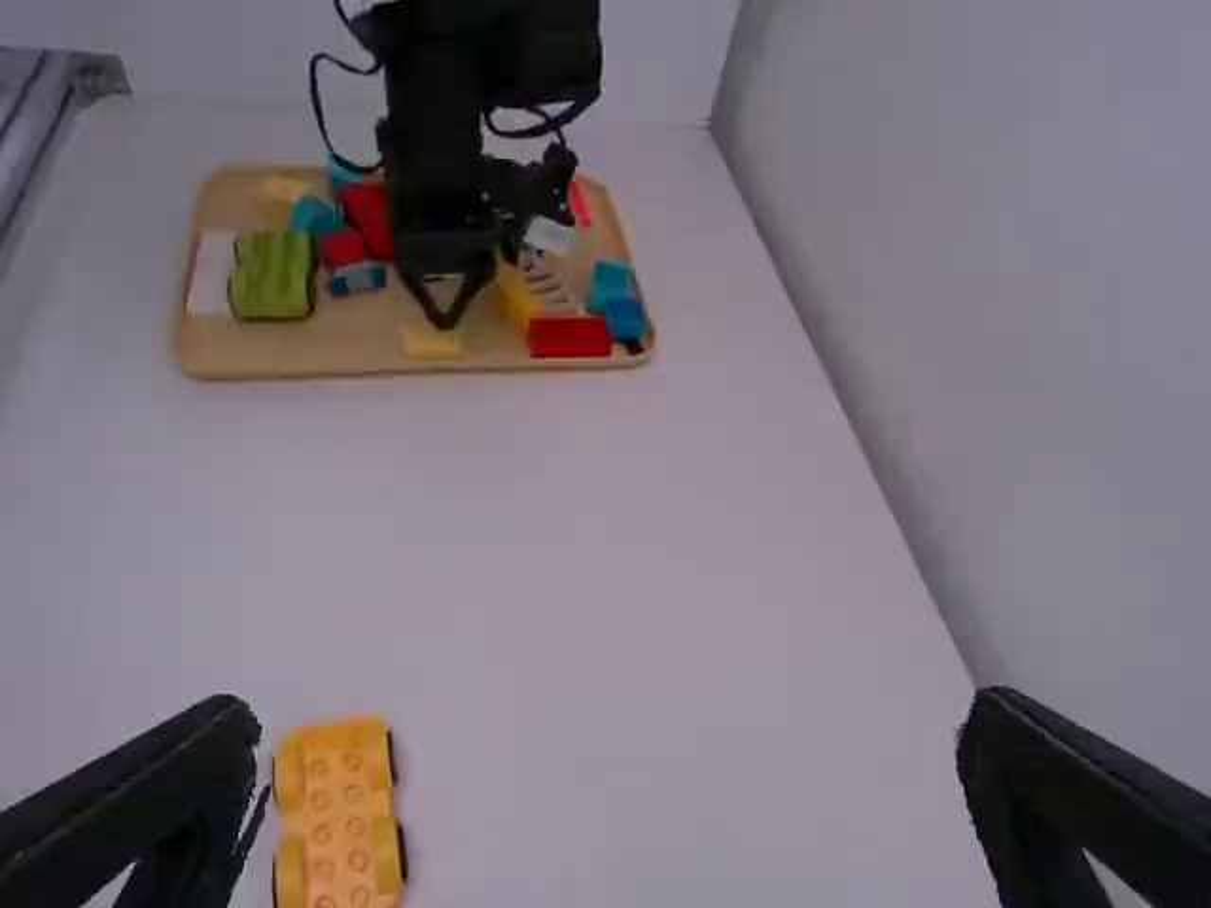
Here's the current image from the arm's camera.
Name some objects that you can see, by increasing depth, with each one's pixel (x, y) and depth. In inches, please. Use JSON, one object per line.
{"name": "yellow toy block", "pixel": [341, 844], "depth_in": 14.3}
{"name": "wooden tray", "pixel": [360, 335], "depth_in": 23.4}
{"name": "red toy block", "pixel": [549, 335], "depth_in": 23.8}
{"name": "red toy block", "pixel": [345, 248], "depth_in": 24.2}
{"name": "blue toy block", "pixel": [368, 275], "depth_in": 24.3}
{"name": "blue toy block", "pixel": [625, 316], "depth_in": 24.7}
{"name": "blue toy block", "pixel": [313, 216], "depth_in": 25.1}
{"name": "blue toy block", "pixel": [612, 279], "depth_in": 25.9}
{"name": "blue toy block", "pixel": [339, 176], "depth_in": 26.7}
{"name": "yellow toy block", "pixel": [284, 190], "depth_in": 26.9}

